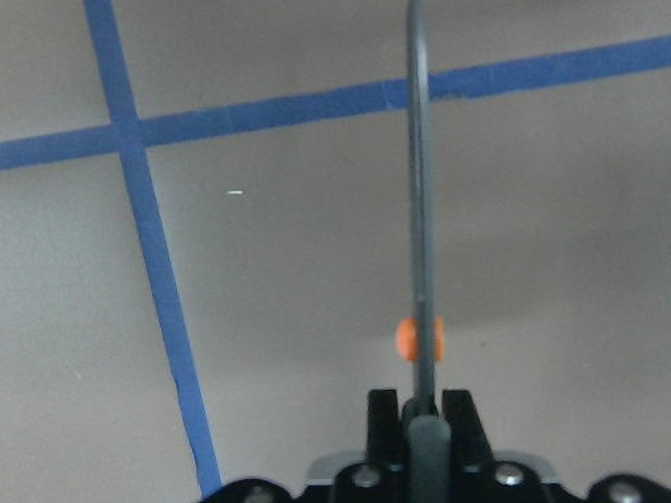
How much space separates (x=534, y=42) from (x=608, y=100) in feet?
0.10

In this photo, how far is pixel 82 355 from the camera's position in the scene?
24.9cm

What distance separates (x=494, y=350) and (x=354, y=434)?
0.208 feet

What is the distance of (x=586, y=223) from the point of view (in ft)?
0.69

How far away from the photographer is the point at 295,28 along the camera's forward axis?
208 mm

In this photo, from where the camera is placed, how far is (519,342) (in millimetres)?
222

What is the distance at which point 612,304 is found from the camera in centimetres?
21.4

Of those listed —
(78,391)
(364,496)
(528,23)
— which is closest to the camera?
(364,496)

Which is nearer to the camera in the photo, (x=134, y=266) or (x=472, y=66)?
(x=472, y=66)

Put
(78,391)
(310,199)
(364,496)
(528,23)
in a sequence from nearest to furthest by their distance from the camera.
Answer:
1. (364,496)
2. (528,23)
3. (310,199)
4. (78,391)

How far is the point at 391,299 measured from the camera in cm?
22.5

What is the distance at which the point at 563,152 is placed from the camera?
20.4 cm

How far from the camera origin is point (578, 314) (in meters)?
0.22

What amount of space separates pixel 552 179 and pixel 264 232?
102 millimetres

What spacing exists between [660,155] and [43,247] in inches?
8.74

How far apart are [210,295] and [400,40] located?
11.4 centimetres

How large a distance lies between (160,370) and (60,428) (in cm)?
5.2

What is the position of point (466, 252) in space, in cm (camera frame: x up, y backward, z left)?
(0.0, -21.7, -4.6)

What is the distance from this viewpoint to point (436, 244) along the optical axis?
0.22 m

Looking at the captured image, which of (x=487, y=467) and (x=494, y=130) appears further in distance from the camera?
(x=494, y=130)

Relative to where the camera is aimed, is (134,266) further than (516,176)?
Yes

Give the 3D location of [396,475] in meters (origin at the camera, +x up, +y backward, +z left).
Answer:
(-0.040, -0.111, -0.011)

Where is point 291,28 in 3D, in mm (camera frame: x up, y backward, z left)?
(74, -208, 14)
